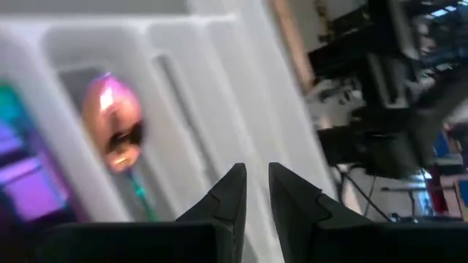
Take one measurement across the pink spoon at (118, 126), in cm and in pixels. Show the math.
Physical size ≈ 5.7 cm
Edge pixels: (94, 79), (136, 160)
Size in pixels = √((136 − 94)² + (160 − 79)²) = 91 px
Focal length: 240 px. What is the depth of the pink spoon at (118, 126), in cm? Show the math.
Depth = focal length × physical size ÷ size in pixels = 240 × 5.7 ÷ 91 = 15.0 cm
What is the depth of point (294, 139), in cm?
29.4
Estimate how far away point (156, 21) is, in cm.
16.1
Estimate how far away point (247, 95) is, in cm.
24.6
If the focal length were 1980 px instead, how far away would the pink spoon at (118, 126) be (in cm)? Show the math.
Depth = focal length × physical size ÷ size in pixels = 1980 × 5.7 ÷ 91 = 124.0 cm
